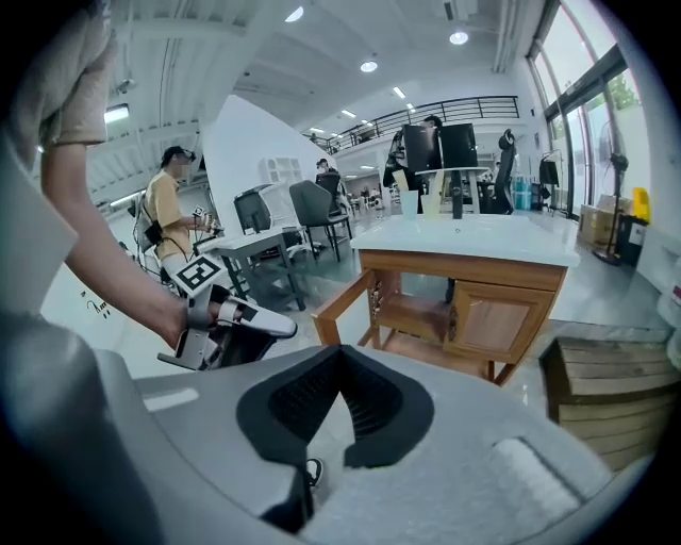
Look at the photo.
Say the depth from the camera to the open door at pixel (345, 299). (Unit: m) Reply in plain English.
The z-distance from the camera to the open door at pixel (345, 299) is 0.423 metres.
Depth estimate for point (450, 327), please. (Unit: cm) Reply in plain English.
The range from the camera to point (450, 327) is 41.6 centimetres.
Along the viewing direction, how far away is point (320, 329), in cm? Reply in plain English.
Looking through the camera, point (320, 329) is about 36.3 centimetres away.
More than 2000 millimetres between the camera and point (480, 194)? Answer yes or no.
No
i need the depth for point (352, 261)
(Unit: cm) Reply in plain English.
Looking through the camera, point (352, 261) is about 157.5 centimetres away.
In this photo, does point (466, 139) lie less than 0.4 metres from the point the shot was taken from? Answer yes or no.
No
